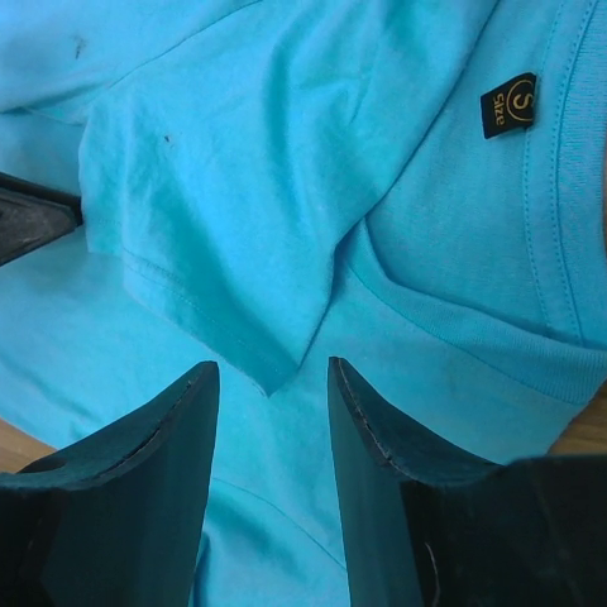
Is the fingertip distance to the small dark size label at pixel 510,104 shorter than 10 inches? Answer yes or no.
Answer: yes
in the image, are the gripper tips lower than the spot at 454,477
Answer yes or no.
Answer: no
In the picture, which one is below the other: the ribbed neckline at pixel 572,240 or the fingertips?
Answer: the fingertips
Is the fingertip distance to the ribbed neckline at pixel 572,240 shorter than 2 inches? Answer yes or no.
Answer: no
